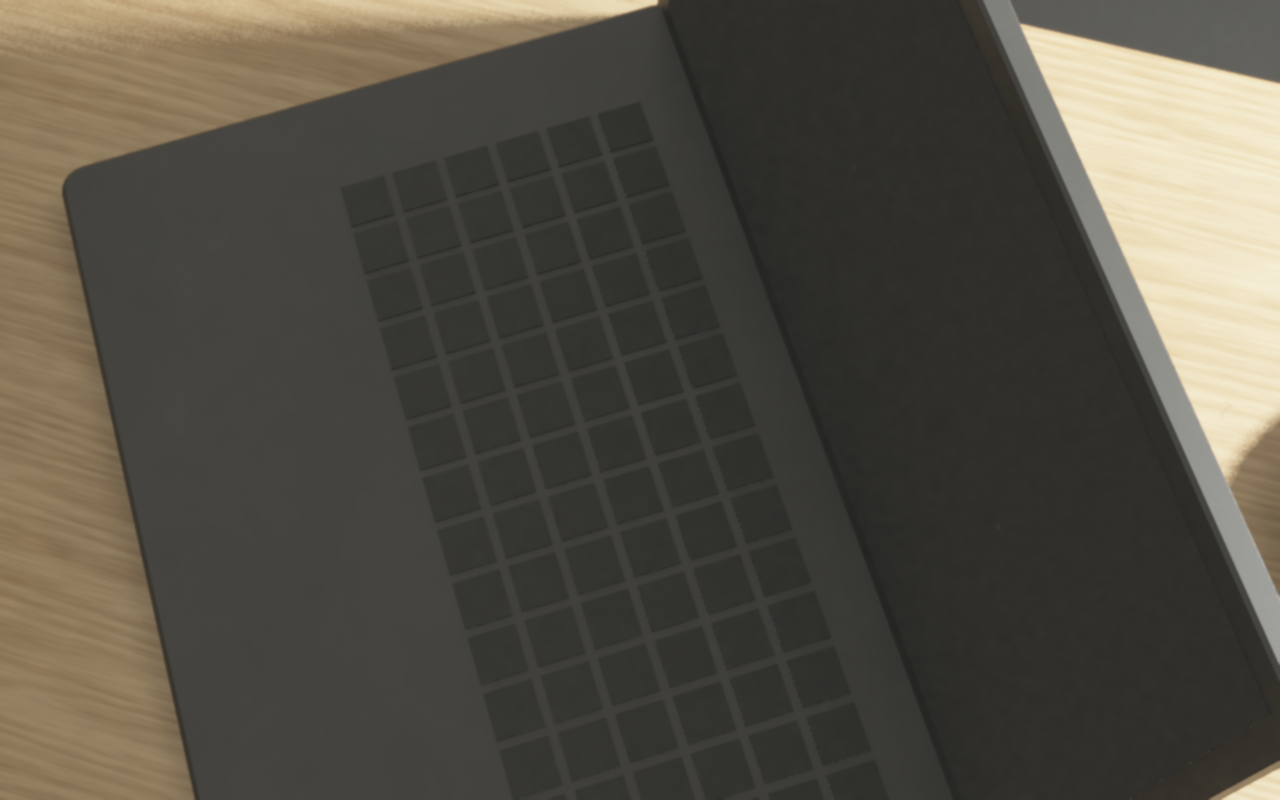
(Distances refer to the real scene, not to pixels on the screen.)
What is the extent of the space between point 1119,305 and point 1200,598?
67 mm

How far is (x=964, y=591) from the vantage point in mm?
538

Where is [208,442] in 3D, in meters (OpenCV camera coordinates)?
(-0.145, 0.014, 0.637)

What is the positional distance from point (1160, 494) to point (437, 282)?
12.04 inches

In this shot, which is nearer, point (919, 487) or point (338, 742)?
point (919, 487)

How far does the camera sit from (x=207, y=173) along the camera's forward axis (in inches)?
26.56

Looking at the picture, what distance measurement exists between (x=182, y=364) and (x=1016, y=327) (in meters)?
0.307

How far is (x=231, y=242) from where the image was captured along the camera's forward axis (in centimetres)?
66.4

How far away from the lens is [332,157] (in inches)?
26.58

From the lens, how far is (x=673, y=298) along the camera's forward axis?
2.131 feet

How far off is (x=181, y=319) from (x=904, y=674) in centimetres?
27.3

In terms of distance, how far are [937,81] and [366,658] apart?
26.3cm

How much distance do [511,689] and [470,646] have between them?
20 mm

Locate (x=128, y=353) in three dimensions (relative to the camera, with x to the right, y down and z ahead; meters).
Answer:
(-0.175, -0.016, 0.650)

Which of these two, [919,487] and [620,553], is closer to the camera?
[919,487]

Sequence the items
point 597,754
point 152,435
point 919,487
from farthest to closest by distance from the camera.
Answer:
point 152,435 > point 597,754 > point 919,487

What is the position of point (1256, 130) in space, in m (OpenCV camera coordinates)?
(0.221, -0.097, 0.680)

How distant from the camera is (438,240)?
26.01 inches

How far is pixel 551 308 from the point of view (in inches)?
25.57

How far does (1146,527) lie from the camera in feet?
1.406

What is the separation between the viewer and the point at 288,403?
0.641 m

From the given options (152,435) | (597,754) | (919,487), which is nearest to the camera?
(919,487)
